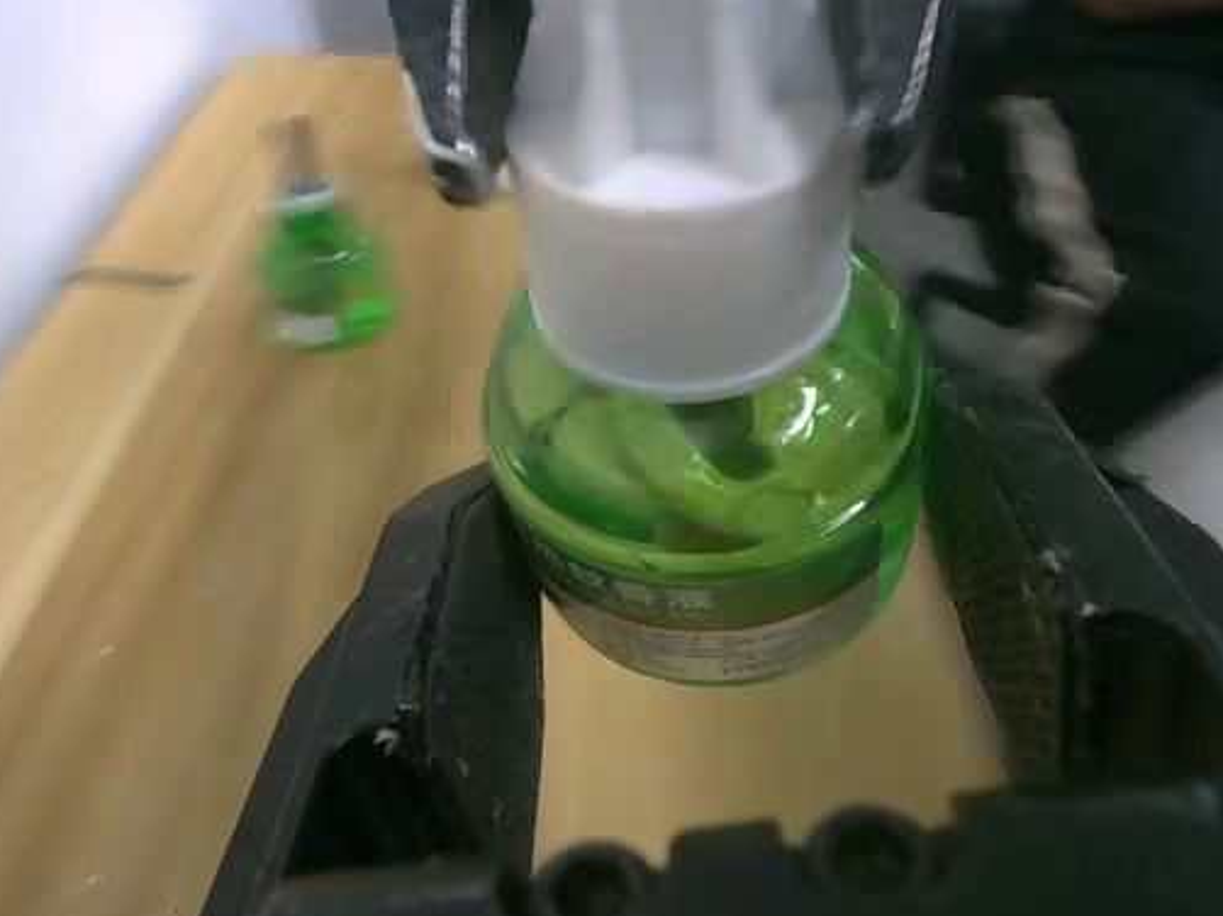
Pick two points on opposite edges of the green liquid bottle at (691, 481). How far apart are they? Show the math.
Real span ≈ 3.6 cm
Edges: (509, 503), (922, 455)
Apparent span = √((922 - 509)² + (503 - 455)²) = 416 px
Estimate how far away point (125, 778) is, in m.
0.197
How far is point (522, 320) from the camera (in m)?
0.084
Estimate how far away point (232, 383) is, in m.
0.297
